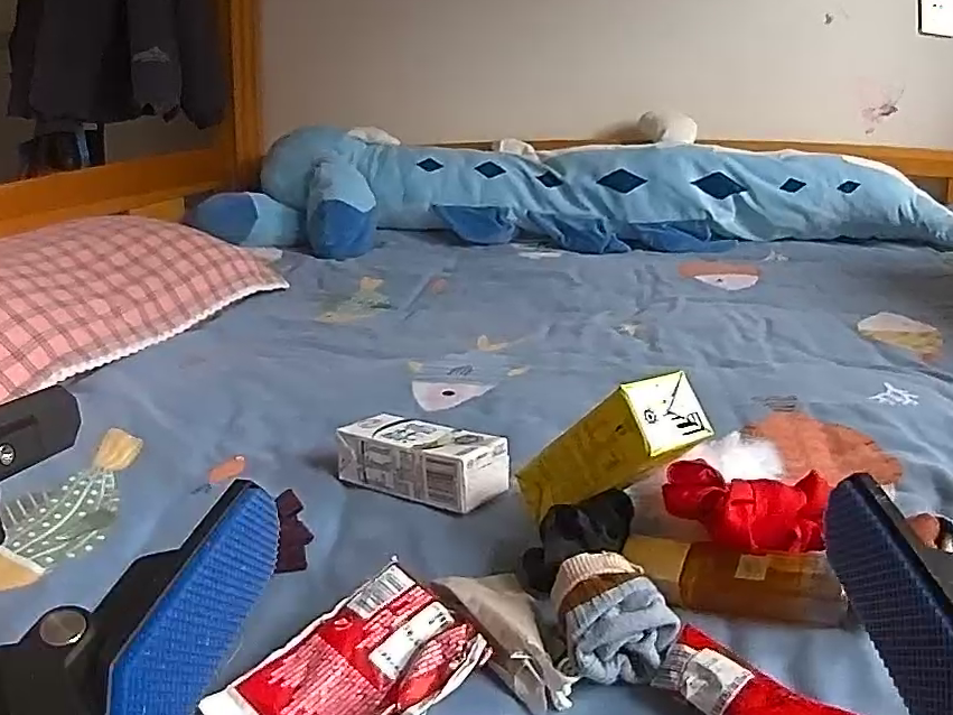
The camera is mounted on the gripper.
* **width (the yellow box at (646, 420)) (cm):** 4
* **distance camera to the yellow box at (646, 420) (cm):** 33
